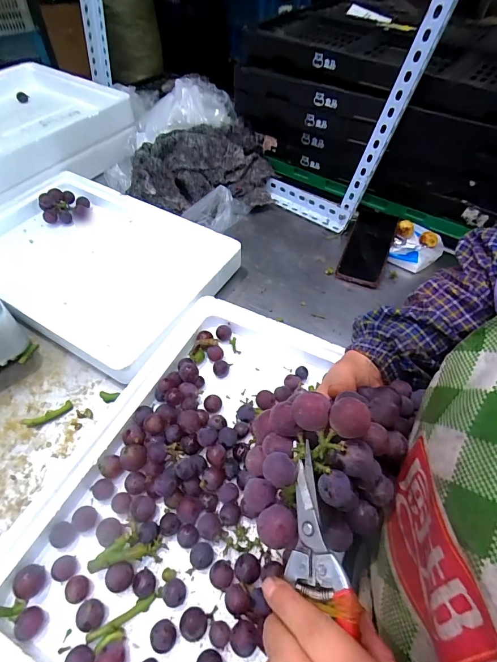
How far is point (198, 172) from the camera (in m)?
0.714
